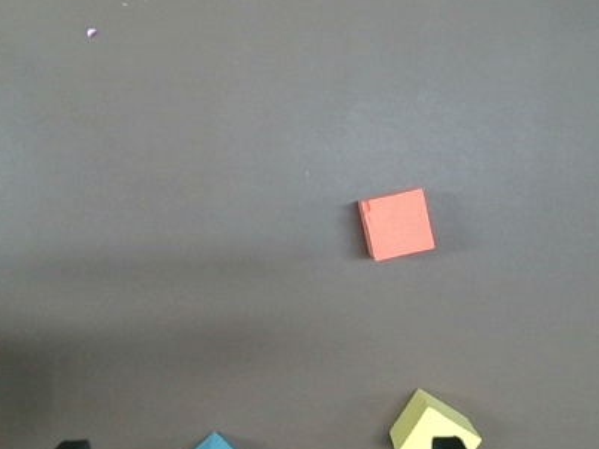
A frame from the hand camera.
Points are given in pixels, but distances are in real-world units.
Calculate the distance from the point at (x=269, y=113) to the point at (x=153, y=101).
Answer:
12.4cm.
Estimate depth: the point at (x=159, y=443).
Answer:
63.0cm.
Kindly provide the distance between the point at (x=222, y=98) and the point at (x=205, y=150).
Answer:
5.8cm.
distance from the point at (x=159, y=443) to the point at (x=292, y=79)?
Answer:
42.2cm.
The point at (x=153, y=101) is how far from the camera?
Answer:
61.3cm.
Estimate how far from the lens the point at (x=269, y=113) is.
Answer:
61.2cm.
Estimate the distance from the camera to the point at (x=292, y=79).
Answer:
61.0cm.
